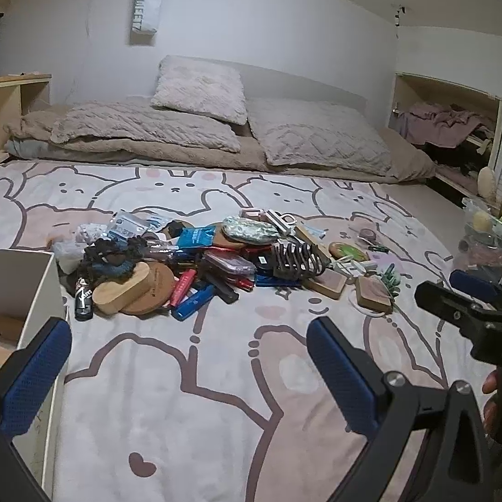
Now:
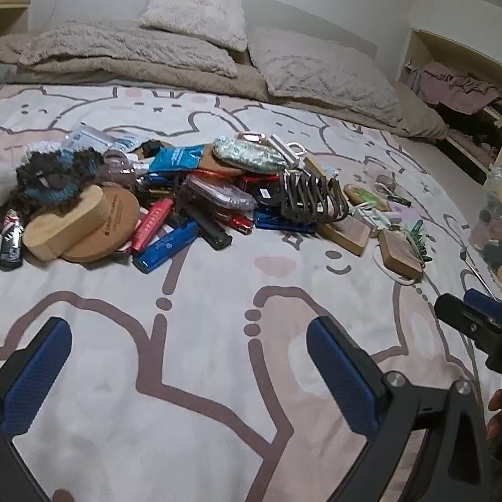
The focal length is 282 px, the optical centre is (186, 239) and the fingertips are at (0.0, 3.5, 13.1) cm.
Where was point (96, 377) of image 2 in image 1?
[155, 383]
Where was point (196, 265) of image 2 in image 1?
[214, 314]
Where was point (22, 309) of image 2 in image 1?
[99, 345]
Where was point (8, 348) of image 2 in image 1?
[92, 369]
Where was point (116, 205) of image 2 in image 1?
[157, 275]
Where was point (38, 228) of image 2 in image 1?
[104, 291]
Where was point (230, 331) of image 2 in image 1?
[239, 354]
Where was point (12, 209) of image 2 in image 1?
[81, 278]
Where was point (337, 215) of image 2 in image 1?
[316, 271]
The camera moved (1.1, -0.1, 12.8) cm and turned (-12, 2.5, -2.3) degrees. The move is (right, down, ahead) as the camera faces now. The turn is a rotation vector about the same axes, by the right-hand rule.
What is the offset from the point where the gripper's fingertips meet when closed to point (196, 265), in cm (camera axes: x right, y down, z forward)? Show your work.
Match in image 1: (214, 314)
Lens distortion: too large to triangulate
Depth ≈ 26.5 cm
Right of the camera = (x − centre x) × depth / focal length = (196 − 186) × 26.5 / 282 = 0.9 cm
Down from the camera = (y − centre y) × depth / focal length = (265 − 239) × 26.5 / 282 = 2.4 cm
Offset = (right, down, depth) − fingertips = (0.9, 2.4, 26.5) − (0.0, 3.5, 13.1) = (0.9, -1.1, 13.4) cm
Would the fingertips close on that exact spot? no
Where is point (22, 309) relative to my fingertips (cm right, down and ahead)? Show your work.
Match in image 1: (99, 345)
Lens distortion: too large to triangulate
Depth ≈ 19.4 cm
Right of the camera ≈ -13.2 cm
Down from the camera ≈ 5.6 cm
Offset = (right, down, depth) − fingertips = (-13.2, 5.6, 19.4) − (0.0, 3.5, 13.1) = (-13.2, 2.1, 6.3) cm
Would the fingertips close on that exact spot? no
